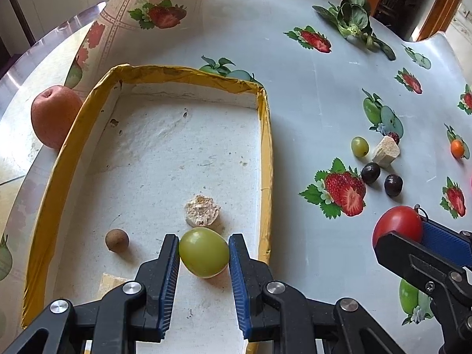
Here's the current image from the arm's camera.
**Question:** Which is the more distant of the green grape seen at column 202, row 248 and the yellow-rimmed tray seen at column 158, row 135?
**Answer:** Probably the yellow-rimmed tray.

